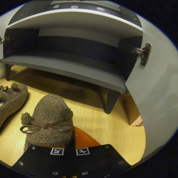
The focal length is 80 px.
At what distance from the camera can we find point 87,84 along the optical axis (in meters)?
0.338

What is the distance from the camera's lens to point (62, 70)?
175 millimetres

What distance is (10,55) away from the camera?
0.623 feet

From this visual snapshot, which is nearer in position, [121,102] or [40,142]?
[40,142]

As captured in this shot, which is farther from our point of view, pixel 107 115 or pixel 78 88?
pixel 78 88

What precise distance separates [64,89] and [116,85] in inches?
6.92

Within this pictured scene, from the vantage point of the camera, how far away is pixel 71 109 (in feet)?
0.686

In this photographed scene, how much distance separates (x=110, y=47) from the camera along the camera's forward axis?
34.7cm

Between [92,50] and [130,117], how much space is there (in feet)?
1.265

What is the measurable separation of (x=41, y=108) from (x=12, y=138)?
4.81 inches

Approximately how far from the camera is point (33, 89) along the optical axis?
0.218 metres

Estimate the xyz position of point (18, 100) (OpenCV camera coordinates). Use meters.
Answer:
(-0.165, 0.033, 0.129)

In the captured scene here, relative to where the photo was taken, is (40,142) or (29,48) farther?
(29,48)

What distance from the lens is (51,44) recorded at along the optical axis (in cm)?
35.5

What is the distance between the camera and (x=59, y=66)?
187 millimetres

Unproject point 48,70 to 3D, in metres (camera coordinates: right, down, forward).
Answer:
(-0.099, -0.054, 0.176)

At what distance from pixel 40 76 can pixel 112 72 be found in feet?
0.978
